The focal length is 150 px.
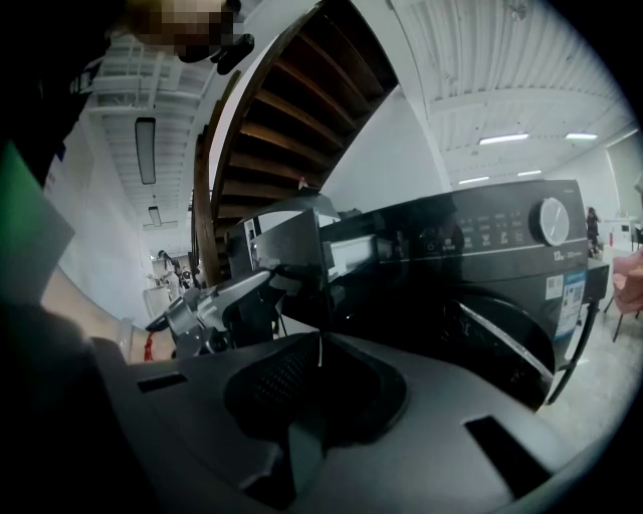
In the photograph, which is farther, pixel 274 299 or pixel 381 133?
pixel 381 133

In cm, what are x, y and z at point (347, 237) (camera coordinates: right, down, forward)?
(4.6, -3.9, 28.7)

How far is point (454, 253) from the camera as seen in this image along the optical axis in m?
0.18

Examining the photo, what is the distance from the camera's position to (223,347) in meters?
0.12

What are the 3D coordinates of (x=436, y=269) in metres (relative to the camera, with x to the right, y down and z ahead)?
(0.172, 0.018, 0.198)

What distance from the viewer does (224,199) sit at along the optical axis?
1.29 m

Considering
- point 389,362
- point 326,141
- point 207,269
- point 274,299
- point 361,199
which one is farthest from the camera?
point 361,199

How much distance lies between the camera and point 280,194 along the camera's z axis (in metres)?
1.68

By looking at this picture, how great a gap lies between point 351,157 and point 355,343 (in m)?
2.08

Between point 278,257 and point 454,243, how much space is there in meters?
0.25

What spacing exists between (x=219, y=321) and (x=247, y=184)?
5.231ft

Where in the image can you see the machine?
[502,262]

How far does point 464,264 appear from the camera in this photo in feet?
0.56

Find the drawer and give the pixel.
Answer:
(346, 251)

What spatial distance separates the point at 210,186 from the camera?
1.33 meters

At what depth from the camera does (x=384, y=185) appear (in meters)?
1.57

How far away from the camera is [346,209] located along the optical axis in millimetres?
1893

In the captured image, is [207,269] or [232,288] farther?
[207,269]

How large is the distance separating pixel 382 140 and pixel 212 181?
195.8 cm
